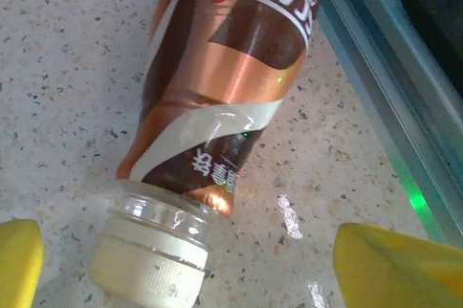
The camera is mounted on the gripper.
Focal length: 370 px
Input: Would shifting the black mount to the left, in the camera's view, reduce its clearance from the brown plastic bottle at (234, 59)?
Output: yes
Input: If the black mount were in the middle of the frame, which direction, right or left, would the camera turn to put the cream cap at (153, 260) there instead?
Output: left
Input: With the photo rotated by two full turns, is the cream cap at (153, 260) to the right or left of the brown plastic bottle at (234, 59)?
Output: left
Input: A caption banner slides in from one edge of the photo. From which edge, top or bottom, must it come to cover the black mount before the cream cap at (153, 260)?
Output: top
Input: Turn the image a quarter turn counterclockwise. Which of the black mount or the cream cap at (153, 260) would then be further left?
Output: the black mount
